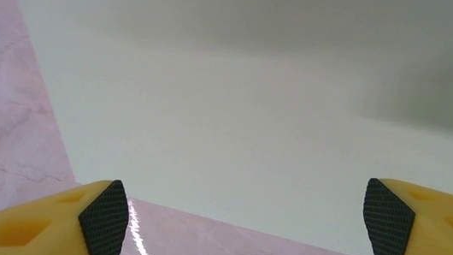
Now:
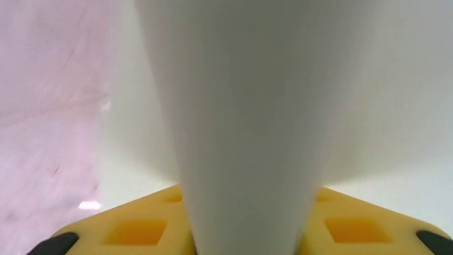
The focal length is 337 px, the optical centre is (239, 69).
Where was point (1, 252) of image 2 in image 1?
[39, 139]
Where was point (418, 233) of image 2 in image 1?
on the gripper
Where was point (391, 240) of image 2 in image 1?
on the gripper
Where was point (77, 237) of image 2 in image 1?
on the gripper
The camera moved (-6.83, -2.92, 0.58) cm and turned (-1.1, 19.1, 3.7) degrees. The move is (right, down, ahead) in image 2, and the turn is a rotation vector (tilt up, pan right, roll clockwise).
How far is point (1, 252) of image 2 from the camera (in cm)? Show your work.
In image 1: (39, 139)
Lens distortion: small
Corrected for the turn = (39, 139) rotated by (1.1, -19.1, -3.7) degrees = (-150, 175)
Disparity in x = -150 − 1 = -151 px
Pixels from centre = -150 − 239 = -389 px
Depth = (focal length × move right − pixels from centre × move ahead) / disparity = (337 × (-6.83) − (-389) × 0.58) / (-151) = (-2301.71 − (-225.62)) / (-151) = -2076.09 / (-151) = 13.7 cm
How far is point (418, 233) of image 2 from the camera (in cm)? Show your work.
In image 1: it moves with the camera, so can't triangulate
Depth by eye ≈ 6.1 cm
